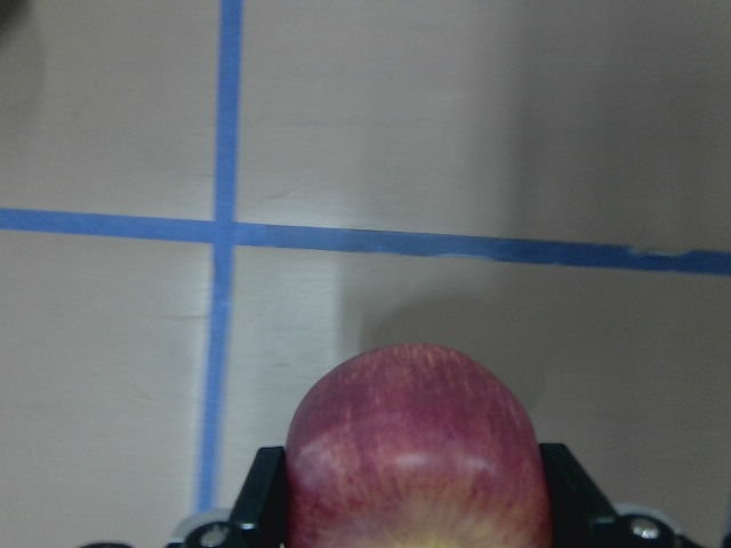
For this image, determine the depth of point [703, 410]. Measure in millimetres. 227 mm
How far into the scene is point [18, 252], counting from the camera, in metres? 0.244 m
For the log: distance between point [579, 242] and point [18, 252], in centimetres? 25.2 cm
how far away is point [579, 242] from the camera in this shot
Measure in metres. 0.224 m
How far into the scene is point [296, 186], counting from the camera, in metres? 0.231 m
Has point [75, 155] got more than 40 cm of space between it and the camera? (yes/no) No
